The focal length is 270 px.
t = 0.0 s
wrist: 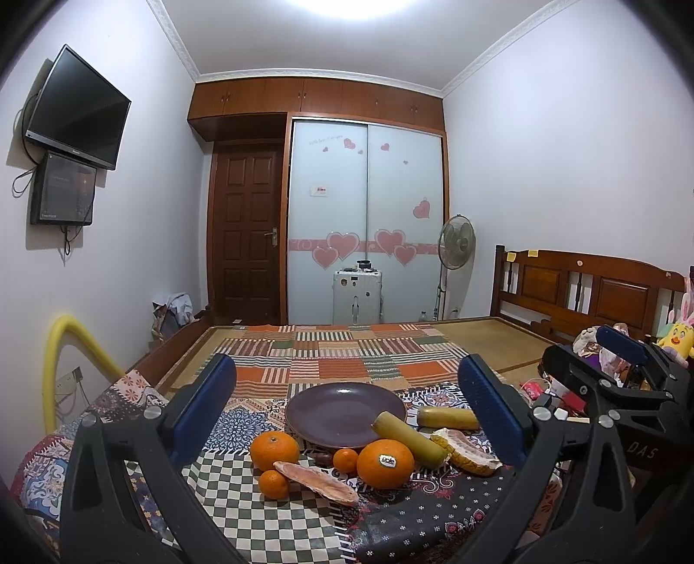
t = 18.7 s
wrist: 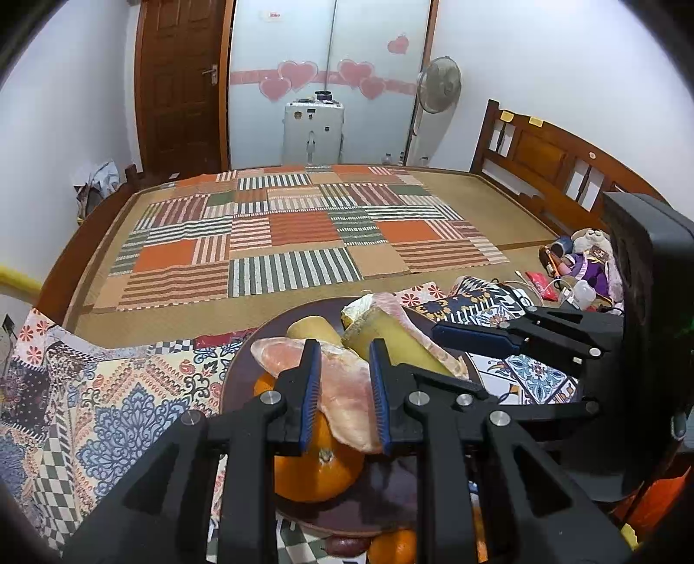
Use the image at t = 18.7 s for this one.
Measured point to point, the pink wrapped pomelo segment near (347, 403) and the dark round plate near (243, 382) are 0.1 meters apart.
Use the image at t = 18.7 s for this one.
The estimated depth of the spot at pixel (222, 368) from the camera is 0.2 meters.
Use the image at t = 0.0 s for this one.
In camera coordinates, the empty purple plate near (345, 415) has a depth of 0.4 meters.
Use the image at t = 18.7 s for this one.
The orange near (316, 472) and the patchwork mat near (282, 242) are 0.6 meters apart.
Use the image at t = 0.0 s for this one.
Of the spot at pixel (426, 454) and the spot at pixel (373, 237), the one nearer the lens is the spot at pixel (426, 454).
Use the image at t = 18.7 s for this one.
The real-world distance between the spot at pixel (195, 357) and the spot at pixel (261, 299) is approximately 0.3 meters.
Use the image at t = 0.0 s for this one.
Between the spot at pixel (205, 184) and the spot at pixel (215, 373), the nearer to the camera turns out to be the spot at pixel (215, 373).
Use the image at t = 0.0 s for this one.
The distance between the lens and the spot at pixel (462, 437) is 0.3 meters.
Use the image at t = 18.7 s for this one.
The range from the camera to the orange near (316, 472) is 0.1 meters.
